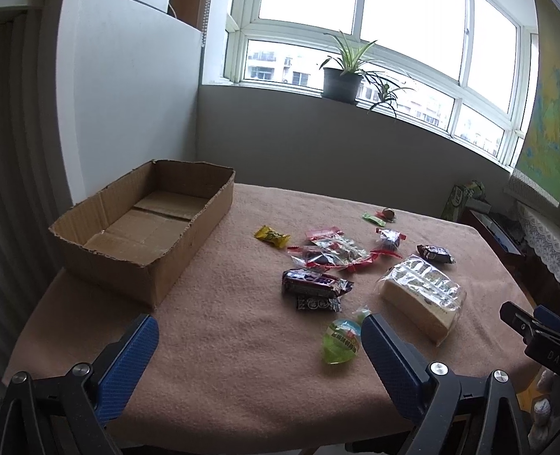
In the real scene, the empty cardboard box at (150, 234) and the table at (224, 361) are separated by 21.1 centimetres, point to point.
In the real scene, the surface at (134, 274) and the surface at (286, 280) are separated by 15.6 centimetres, point to point.
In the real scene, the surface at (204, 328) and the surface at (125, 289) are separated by 8.8 centimetres, point to point.
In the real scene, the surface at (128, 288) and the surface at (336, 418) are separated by 22.3 centimetres, point to point.
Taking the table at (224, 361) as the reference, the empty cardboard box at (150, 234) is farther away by 12.5 centimetres.
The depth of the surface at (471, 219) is 81.4 centimetres.
